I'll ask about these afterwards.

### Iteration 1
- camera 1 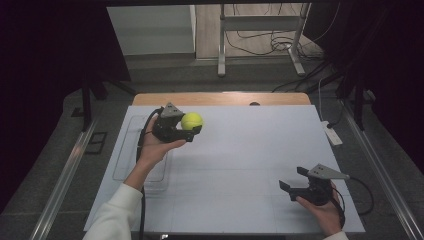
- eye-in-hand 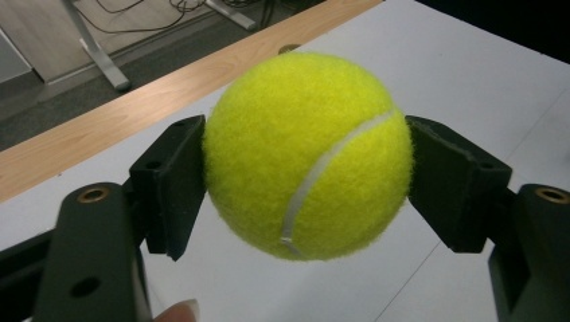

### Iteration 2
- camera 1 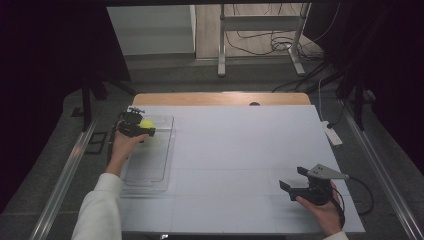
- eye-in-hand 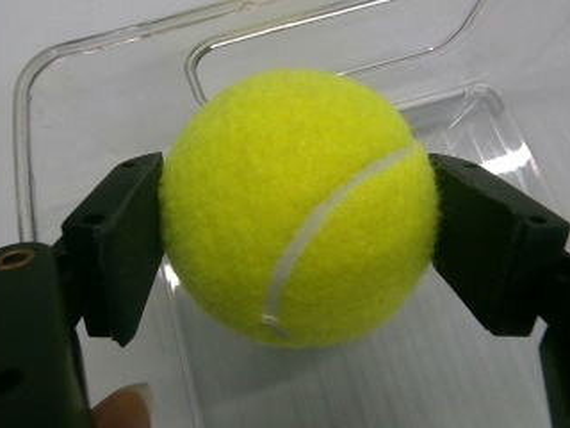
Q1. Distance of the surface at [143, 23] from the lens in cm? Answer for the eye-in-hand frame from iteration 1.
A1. It's about 180.8 cm away.

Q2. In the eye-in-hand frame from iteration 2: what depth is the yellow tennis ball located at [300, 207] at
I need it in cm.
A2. Roughly 6.4 cm.

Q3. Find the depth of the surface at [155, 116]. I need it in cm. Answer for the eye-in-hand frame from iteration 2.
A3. It's roughly 16.3 cm from the lens.

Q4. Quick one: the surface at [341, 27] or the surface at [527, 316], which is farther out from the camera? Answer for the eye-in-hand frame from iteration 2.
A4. The more distant is the surface at [341, 27].

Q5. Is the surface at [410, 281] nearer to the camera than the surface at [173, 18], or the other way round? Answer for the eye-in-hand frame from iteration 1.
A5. That's the surface at [410, 281].

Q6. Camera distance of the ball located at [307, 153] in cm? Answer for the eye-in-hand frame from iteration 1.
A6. 6.4 cm, roughly.

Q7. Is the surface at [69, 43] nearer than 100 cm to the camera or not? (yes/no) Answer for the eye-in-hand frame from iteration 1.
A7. no

